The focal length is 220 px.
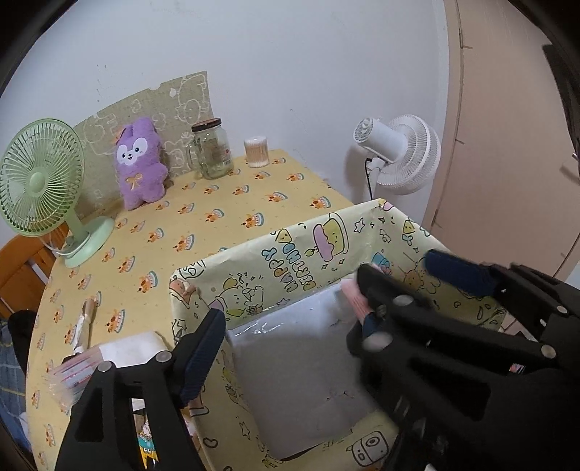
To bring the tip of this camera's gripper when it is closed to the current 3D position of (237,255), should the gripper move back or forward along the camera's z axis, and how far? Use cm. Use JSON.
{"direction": "forward", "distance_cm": 2.5}

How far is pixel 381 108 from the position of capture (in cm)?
67.1

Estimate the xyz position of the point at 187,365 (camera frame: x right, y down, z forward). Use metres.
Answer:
(-0.038, 0.041, 0.068)

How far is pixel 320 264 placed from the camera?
19.7 centimetres

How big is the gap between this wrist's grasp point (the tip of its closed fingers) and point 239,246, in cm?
6.1

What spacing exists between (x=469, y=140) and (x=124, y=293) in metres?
1.297

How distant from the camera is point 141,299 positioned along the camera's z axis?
250 mm

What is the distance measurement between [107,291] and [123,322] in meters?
0.087

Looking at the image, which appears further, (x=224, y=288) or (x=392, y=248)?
(x=392, y=248)

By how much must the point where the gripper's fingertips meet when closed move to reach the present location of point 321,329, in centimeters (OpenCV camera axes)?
(2.7, 3.7, 7.0)

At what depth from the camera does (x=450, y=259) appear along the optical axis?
0.361 ft

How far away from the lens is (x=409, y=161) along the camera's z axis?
0.562 metres

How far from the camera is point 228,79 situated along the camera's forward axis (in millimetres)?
441

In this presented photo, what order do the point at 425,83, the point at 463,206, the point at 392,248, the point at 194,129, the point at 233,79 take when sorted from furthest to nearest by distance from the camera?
the point at 463,206 > the point at 425,83 > the point at 233,79 > the point at 194,129 > the point at 392,248

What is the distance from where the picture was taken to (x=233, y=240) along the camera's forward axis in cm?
32.0

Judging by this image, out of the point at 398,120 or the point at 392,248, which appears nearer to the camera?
the point at 392,248

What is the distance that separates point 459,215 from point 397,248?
109.1 centimetres

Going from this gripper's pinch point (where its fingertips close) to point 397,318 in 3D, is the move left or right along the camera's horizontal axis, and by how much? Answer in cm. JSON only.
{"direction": "right", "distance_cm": 3.8}

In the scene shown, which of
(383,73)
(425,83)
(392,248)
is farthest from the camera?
(425,83)

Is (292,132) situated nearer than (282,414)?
No

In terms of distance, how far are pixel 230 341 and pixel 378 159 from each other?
659 millimetres

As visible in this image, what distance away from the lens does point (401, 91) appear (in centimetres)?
63.9

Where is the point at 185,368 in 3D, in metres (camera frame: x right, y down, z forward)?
(-0.038, 0.041, 0.066)

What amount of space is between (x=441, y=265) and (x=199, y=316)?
0.168 metres

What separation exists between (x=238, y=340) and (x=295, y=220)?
204 millimetres

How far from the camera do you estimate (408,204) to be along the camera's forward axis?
1.073 meters

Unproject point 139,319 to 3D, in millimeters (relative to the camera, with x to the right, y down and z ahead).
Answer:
(-194, 84, 226)
